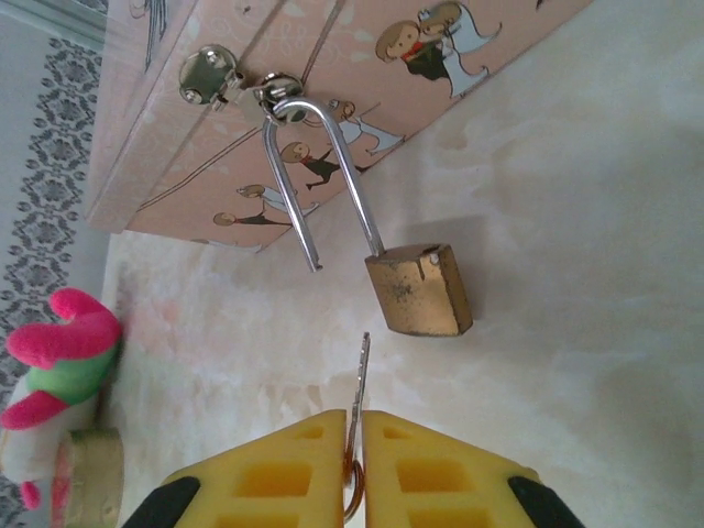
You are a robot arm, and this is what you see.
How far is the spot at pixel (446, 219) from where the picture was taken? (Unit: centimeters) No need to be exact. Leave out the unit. 15
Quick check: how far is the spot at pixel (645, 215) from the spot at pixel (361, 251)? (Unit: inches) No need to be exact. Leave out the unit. 4
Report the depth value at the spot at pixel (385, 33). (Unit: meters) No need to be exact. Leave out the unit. 0.12
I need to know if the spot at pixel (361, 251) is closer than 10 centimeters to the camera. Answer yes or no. No.
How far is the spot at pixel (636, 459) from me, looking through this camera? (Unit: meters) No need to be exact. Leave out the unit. 0.09
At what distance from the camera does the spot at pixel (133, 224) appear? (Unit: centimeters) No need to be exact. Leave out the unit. 19
